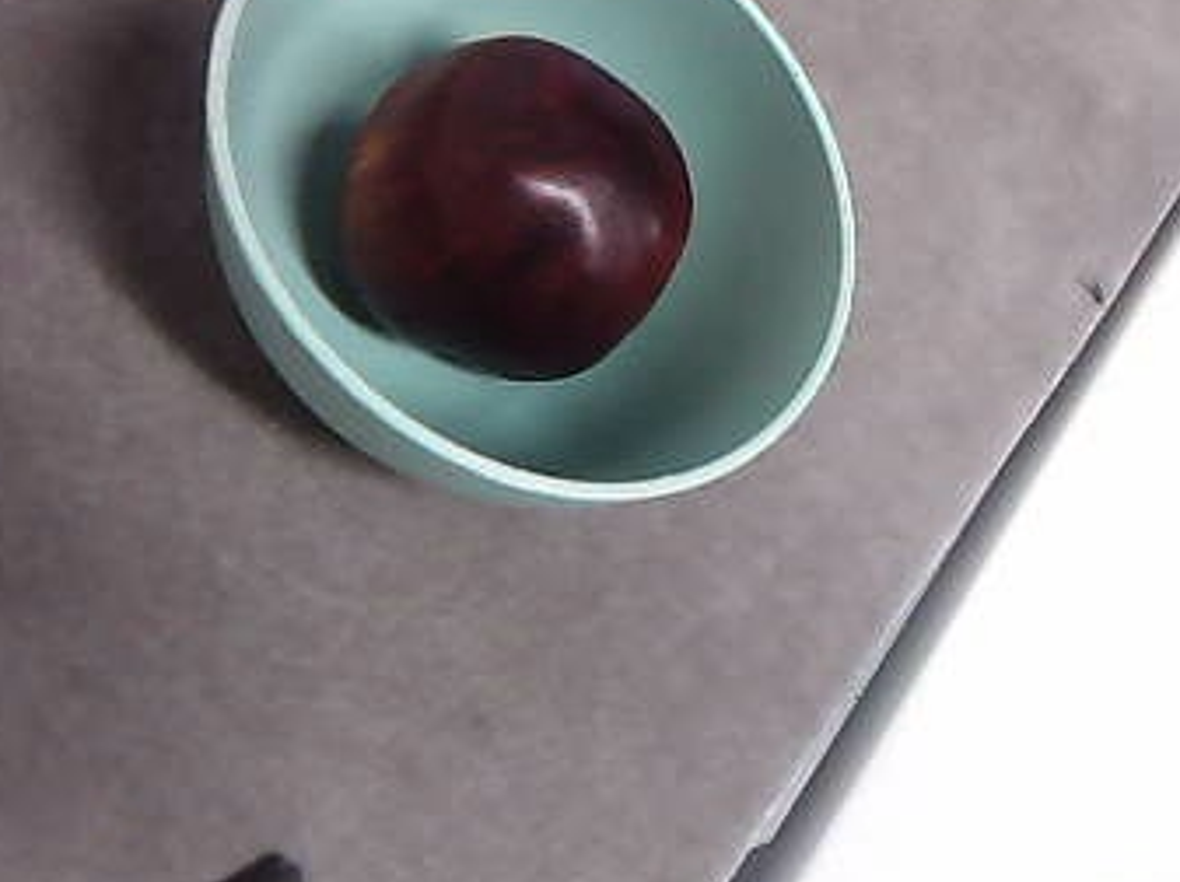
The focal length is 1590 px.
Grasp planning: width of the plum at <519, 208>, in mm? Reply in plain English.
roughly 59 millimetres
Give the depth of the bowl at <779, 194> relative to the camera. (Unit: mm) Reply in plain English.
I'd say 318 millimetres.
